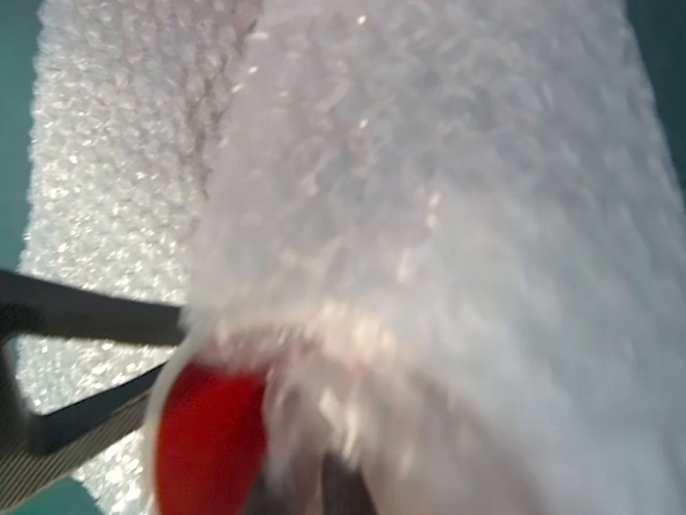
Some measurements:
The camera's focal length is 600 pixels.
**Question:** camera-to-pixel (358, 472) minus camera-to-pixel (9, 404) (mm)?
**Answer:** -54 millimeters

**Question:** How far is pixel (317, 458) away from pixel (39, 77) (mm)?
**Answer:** 193 millimeters

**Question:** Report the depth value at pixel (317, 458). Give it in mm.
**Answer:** 93 millimeters

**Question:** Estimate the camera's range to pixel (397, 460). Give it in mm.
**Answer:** 91 millimeters

